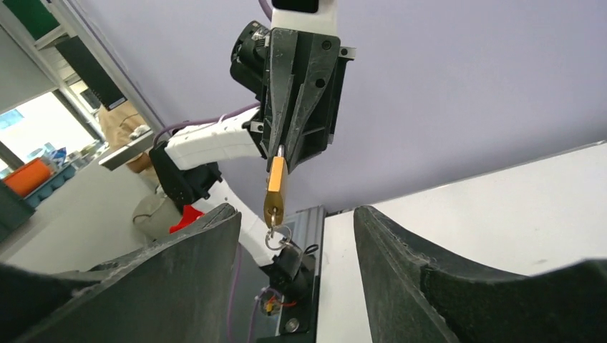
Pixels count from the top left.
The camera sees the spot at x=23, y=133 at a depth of 2335 mm.
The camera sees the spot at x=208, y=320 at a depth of 98 mm.
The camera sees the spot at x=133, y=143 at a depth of 979 mm.
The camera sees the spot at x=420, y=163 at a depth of 827 mm.
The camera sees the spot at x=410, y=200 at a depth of 806 mm.
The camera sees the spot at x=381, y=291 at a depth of 101 mm.
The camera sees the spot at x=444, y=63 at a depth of 677 mm.
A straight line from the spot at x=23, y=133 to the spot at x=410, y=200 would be 2878 mm long.
